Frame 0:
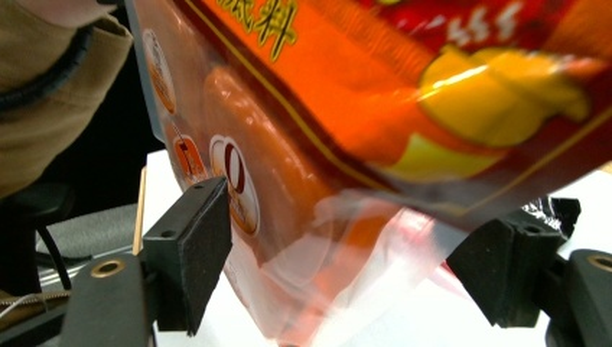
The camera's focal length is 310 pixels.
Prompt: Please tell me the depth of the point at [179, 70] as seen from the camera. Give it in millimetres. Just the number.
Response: 121

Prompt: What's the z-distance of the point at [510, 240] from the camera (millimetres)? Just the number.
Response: 69

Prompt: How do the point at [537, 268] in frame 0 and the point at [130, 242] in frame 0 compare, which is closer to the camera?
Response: point at [537, 268] in frame 0

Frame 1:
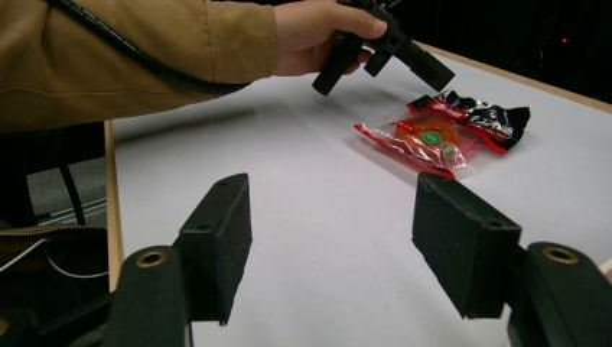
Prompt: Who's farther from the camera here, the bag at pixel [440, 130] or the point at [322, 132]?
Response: point at [322, 132]

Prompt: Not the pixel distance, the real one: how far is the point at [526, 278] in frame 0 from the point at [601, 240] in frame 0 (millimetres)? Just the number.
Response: 295

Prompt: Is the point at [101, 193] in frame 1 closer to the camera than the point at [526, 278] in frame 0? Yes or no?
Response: No.

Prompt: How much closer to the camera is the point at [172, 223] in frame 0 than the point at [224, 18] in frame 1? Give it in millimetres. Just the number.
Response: 227

